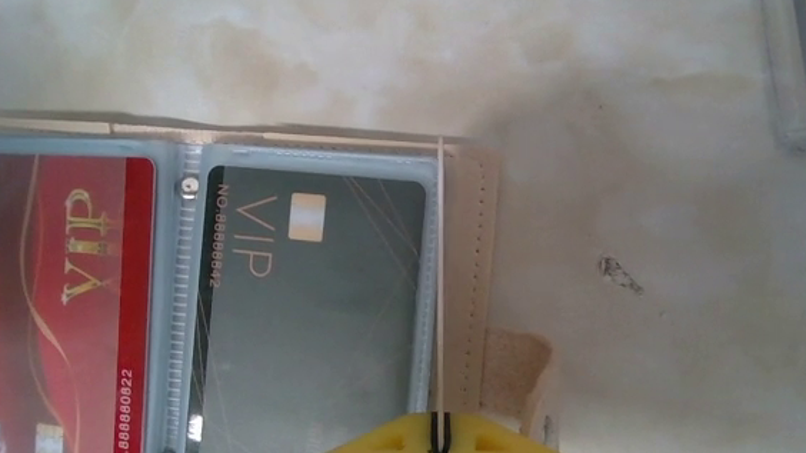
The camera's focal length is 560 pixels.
Prompt: After turning this image 90 degrees to the right, is the red card located at 65,219 in the bottom or top half?
Response: top

Prompt: Pick the item nearer the photo's right edge: the red card located at 65,219 or the thin card located at 310,262?
Response: the thin card

